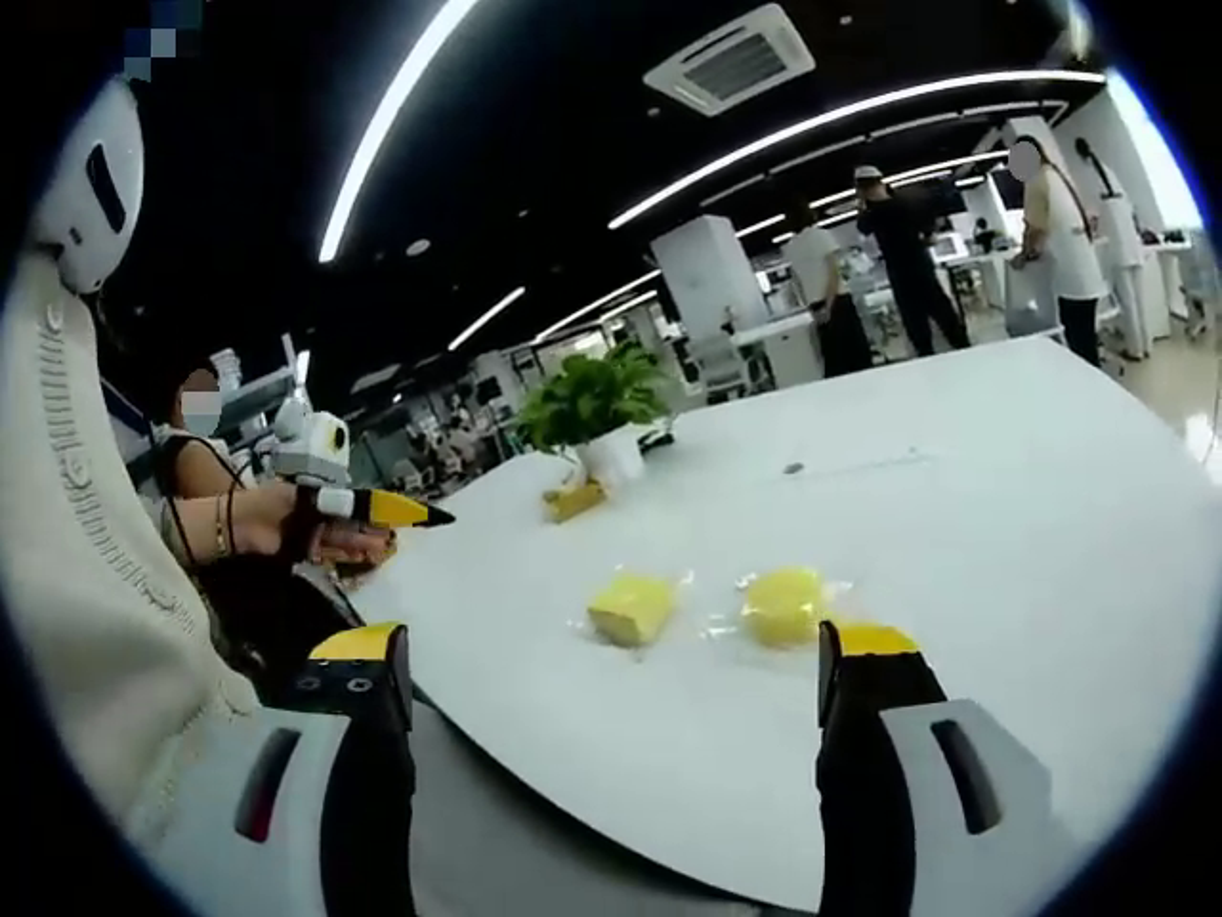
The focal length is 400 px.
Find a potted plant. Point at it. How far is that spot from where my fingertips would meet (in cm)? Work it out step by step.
Where the fingertips would meet: at (648, 616), depth: about 12.8 cm
Potted plant: at (583, 409), depth: about 84.2 cm
Forward = object depth - fingertip depth = 84.2 - 12.8 = 71.4 cm
Right of the fingertips: about -7.7 cm
Down from the fingertips: about -14.5 cm
Distance = sqrt(forward^2 + right^2 + down^2) = sqrt(71.4^2 + (-7.7)^2 + (-14.5)^2) = 73.3 cm
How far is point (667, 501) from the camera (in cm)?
76.8
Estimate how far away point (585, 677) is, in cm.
38.7
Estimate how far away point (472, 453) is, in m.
5.83
